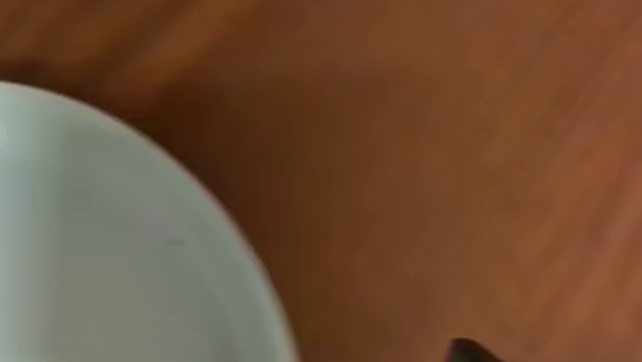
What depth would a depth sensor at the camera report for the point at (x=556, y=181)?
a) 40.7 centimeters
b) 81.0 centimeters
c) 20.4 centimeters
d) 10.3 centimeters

c) 20.4 centimeters

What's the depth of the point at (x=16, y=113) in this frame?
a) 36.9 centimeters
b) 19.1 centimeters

b) 19.1 centimeters

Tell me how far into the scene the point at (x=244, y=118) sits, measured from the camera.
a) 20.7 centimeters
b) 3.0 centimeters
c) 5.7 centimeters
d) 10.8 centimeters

a) 20.7 centimeters

